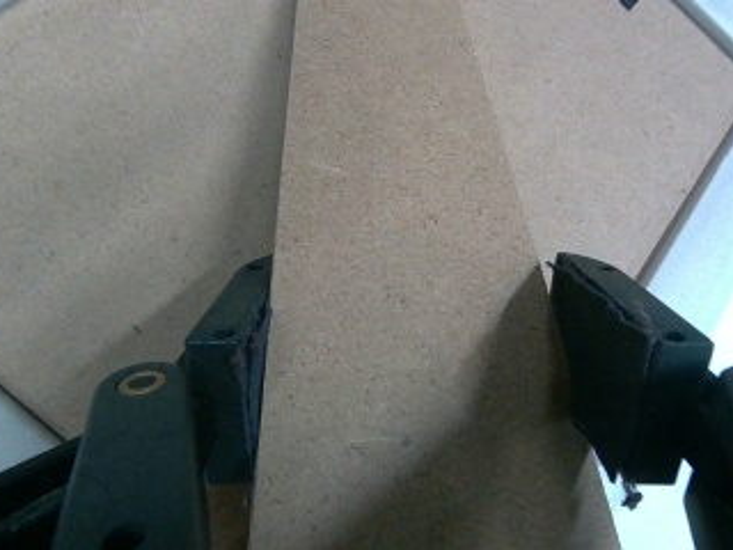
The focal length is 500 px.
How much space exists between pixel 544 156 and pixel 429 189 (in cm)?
6.6

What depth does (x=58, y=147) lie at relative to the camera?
12.3cm

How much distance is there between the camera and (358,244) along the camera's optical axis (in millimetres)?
96

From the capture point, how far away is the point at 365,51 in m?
0.130

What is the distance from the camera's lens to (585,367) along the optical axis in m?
0.084

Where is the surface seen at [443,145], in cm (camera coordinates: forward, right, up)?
(11.6, 1.8, 3.0)

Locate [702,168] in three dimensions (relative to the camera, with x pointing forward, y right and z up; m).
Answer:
(0.167, 0.115, 0.037)

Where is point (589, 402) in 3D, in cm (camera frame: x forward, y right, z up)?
(8.3, 3.8, -2.1)

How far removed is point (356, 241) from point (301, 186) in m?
0.016

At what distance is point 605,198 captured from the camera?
0.156 m

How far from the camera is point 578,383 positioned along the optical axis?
8.5cm

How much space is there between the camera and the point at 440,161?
0.368ft

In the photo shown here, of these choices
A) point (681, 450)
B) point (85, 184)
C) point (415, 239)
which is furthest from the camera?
point (85, 184)

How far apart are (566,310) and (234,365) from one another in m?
0.059

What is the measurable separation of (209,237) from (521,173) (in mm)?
92

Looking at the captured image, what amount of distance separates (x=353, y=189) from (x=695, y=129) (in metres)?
0.141

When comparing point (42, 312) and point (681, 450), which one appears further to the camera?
point (42, 312)

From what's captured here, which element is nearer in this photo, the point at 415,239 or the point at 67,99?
the point at 415,239

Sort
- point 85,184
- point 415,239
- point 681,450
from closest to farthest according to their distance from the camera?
point 681,450 → point 415,239 → point 85,184

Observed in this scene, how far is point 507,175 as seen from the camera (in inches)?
4.47

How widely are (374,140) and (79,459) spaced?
3.28 inches

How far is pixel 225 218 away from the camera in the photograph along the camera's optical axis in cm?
11.3

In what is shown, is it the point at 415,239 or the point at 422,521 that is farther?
the point at 415,239
